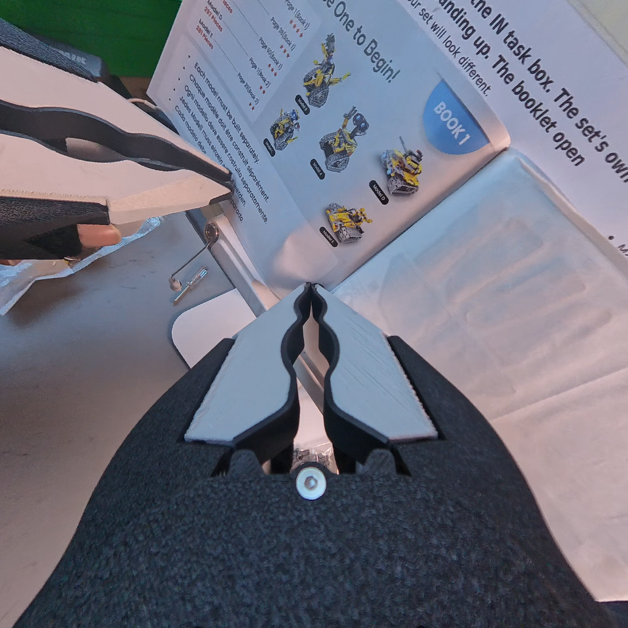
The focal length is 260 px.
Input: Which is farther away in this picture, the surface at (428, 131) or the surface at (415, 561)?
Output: the surface at (428, 131)
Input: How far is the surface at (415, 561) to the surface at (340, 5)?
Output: 19.2 cm
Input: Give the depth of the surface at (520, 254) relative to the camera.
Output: 10.6 cm
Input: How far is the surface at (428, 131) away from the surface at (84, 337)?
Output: 31.1 cm
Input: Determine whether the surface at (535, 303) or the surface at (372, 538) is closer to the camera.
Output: the surface at (372, 538)
